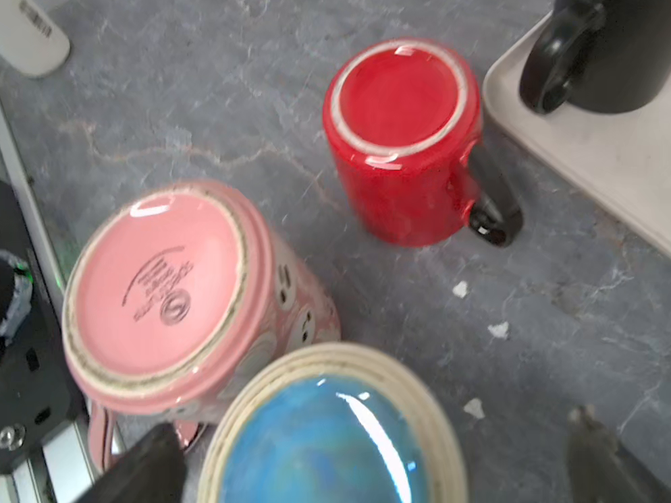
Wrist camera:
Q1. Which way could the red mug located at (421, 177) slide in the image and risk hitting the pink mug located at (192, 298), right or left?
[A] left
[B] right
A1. [A] left

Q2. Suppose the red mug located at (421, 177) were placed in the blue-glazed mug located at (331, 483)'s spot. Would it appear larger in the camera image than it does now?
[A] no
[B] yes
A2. [B] yes

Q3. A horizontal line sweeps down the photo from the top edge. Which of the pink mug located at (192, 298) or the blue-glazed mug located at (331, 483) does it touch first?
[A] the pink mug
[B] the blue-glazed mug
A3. [A] the pink mug

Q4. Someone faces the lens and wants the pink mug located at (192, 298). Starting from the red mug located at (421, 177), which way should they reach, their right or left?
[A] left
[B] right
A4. [B] right

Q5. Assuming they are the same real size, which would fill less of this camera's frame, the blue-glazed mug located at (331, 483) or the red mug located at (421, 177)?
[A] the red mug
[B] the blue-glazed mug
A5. [A] the red mug

